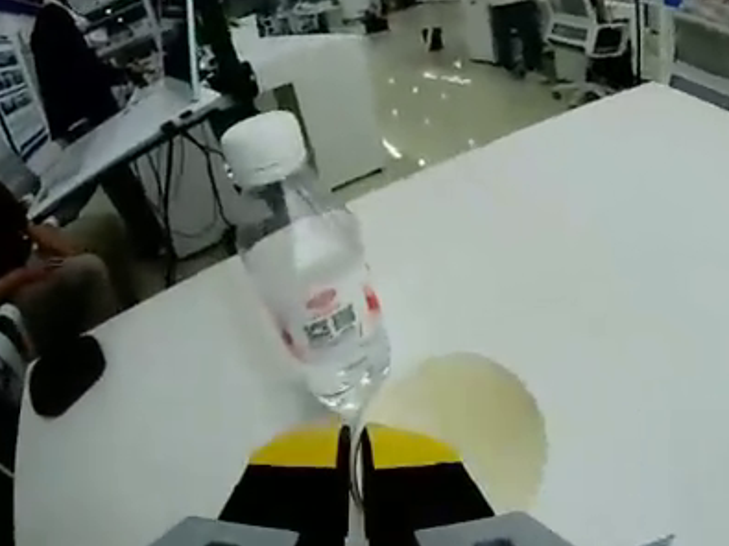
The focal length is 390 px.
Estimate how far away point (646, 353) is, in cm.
20.5
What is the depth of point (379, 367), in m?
0.219
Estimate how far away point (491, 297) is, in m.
0.280
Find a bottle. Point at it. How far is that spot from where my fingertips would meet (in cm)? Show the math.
Where the fingertips would meet: at (384, 418), depth ≈ 12.8 cm
Bottle: at (301, 251), depth ≈ 15.9 cm
Ahead = object depth - fingertip depth = 15.9 - 12.8 = 3.1 cm
Right of the fingertips ≈ -3.2 cm
Down from the fingertips ≈ -5.8 cm
Straight-line distance = √(ahead² + right² + down²) = √(3.1² + (-3.2)² + (-5.8)²) = 7.3 cm
